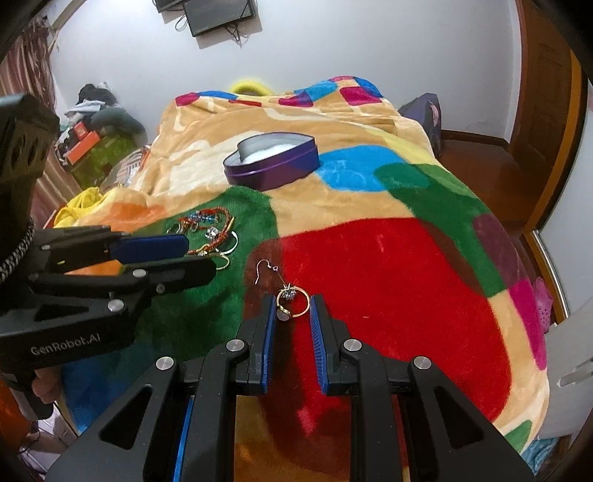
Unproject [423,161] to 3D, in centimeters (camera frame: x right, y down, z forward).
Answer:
(16.0, -10.0, 22.6)

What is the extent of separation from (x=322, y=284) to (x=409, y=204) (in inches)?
4.04

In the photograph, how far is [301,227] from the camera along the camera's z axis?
16.7 centimetres

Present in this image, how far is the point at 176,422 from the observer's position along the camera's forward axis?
1.97 inches

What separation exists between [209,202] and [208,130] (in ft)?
0.720

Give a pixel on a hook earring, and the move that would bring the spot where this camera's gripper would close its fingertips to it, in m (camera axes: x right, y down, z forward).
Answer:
[288, 293], offset (-0.001, -0.008, 0.006)

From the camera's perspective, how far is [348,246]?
5.74 inches

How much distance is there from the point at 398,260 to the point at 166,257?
0.156 metres

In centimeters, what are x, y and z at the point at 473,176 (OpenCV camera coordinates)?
(112.4, -42.1, 101.1)

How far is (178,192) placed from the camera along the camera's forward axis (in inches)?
10.13

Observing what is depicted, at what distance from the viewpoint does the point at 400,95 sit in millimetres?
1132

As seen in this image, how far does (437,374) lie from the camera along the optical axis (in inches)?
2.20

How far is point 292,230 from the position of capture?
168 millimetres

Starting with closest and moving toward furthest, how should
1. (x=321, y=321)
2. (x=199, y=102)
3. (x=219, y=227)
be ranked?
(x=321, y=321)
(x=219, y=227)
(x=199, y=102)

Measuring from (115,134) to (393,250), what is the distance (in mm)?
1951

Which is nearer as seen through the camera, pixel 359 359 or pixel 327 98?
pixel 359 359

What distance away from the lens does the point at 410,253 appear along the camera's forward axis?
0.132 m

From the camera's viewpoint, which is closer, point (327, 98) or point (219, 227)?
point (219, 227)
